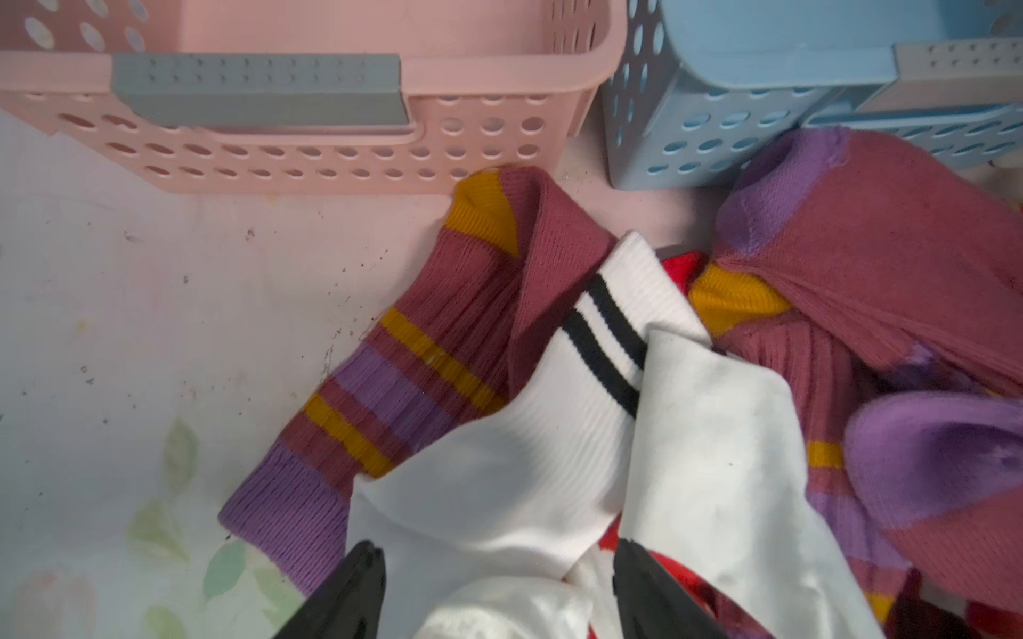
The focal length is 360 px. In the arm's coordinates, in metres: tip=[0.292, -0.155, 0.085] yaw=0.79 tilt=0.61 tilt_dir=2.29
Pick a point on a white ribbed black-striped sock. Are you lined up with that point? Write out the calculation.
White ribbed black-striped sock: at (552, 443)
Where the gripper would land, going straight down: (493, 492)
Offset right in the picture ≈ 0.023 m
Offset up in the picture ≈ 0.018 m
Picture right, in the arm's axes = (cos(yaw), sin(yaw)) = (cos(0.79), sin(0.79)) = (0.704, 0.710)
Picture up, in the arm's axes = (-sin(yaw), cos(yaw)) = (-0.710, 0.704)
Move = offset right × picture right + offset up × picture up = 0.023 × (0.704, 0.710) + 0.018 × (-0.710, 0.704) = (0.003, 0.029) m
New position = tip + move = (0.292, -0.155) + (0.003, 0.029) = (0.295, -0.126) m
Distance to move = √(0.003² + 0.029²) = 0.029 m
Lined up (within 0.02 m)? 0.029 ≥ 0.02, so no
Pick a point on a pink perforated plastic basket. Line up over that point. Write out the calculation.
Pink perforated plastic basket: at (499, 139)
Where the gripper would land, going straight down: (493, 492)
Offset right in the picture ≈ 0.001 m
Offset up in the picture ≈ 0.124 m
Picture right, in the arm's axes = (cos(yaw), sin(yaw)) = (cos(0.79), sin(0.79)) = (0.704, 0.710)
Picture up, in the arm's axes = (-sin(yaw), cos(yaw)) = (-0.710, 0.704)
Move = offset right × picture right + offset up × picture up = 0.001 × (0.704, 0.710) + 0.124 × (-0.710, 0.704) = (-0.087, 0.088) m
New position = tip + move = (0.292, -0.155) + (-0.087, 0.088) = (0.205, -0.067) m
Distance to move = √((-0.087)² + 0.088²) = 0.124 m
Lined up to begin with (within 0.02 m)? 0.124 ≥ 0.02, so no
